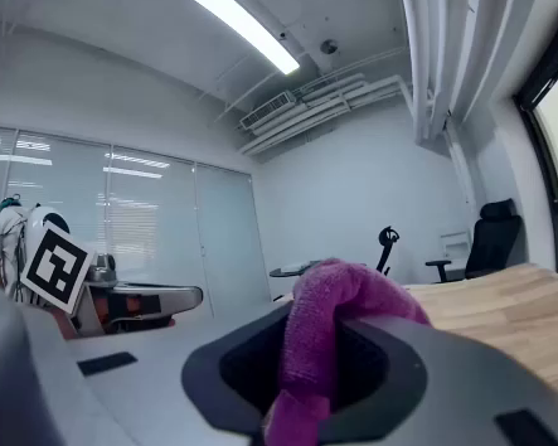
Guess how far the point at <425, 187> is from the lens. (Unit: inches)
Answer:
74.7 inches
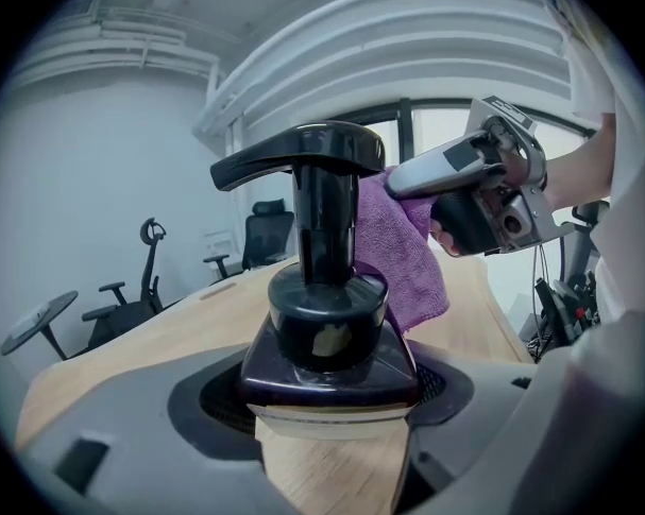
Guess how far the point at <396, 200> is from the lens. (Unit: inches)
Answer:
4.5 inches
